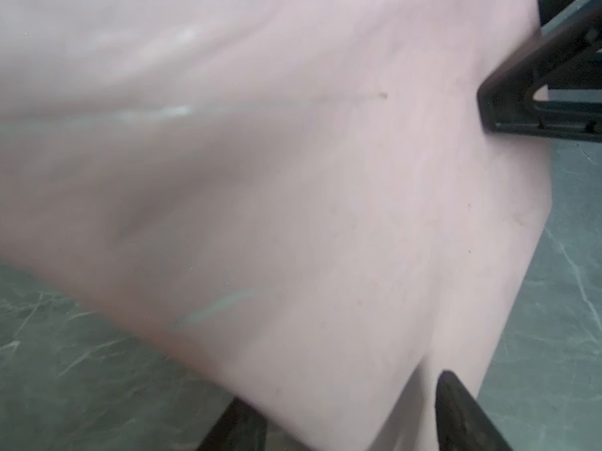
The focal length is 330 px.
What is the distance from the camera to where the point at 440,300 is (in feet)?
0.31

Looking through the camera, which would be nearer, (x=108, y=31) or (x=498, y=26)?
(x=108, y=31)

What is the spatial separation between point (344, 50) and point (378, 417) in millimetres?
84

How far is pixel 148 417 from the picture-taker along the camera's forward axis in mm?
160

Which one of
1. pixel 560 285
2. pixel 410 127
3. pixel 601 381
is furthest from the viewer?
pixel 560 285

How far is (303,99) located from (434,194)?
4.9cm

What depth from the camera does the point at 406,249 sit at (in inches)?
3.24

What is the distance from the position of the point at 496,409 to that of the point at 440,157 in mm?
120

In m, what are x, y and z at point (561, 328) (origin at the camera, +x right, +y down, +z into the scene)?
(0.132, 0.049, 0.153)

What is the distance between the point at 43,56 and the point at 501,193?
12.4cm

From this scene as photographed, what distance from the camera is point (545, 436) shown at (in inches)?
5.31

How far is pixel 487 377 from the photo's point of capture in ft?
0.49

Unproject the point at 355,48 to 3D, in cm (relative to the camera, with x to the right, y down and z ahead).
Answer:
(1.1, -3.2, 6.1)

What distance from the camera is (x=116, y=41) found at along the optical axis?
4.7cm

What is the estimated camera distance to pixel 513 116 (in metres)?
0.09

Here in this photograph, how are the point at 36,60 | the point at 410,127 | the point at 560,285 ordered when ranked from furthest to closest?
1. the point at 560,285
2. the point at 410,127
3. the point at 36,60

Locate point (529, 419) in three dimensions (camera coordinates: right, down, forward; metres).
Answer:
(0.101, 0.080, 0.139)

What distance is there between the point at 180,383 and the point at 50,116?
0.14 m

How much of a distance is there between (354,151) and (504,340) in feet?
0.47

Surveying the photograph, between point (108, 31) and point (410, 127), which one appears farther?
point (410, 127)

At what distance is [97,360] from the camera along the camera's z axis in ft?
0.57

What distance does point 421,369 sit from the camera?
0.310ft
